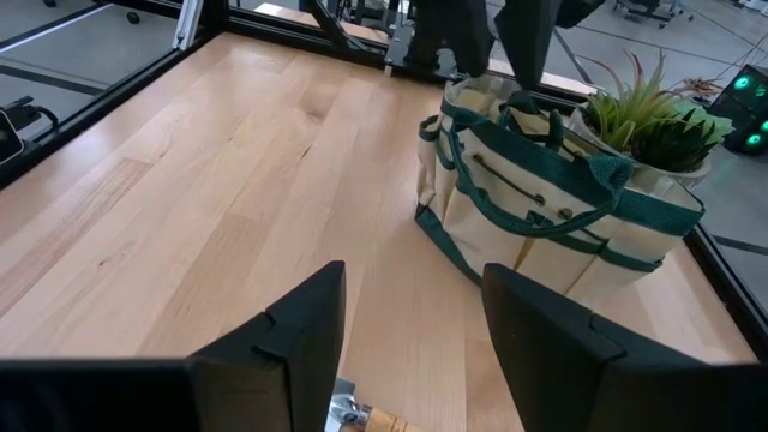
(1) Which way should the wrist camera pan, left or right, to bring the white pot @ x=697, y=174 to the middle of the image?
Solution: right
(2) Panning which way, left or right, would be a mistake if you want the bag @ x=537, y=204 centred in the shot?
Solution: left
